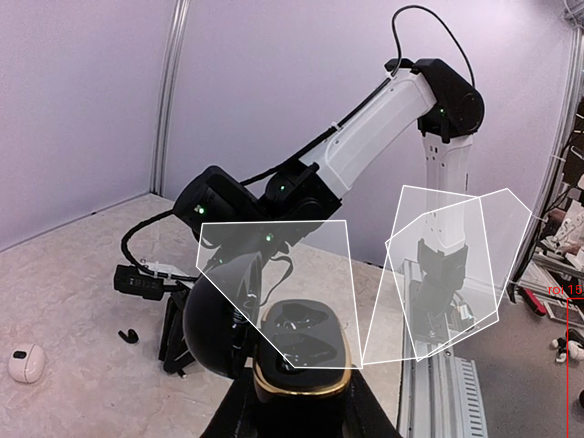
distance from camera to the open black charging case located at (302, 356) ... 0.072 metres.
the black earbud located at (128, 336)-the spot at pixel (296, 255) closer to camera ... The black earbud located at (128, 336).
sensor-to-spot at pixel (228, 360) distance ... 0.081 metres.
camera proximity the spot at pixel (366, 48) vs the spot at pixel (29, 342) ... The spot at pixel (29, 342).
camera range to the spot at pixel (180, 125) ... 0.851 metres.
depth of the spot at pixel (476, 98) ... 0.350 metres.
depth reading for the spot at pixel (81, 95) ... 0.560 metres.
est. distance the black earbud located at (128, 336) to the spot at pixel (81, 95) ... 0.523 metres.
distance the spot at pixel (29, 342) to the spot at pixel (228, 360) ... 0.403 metres.
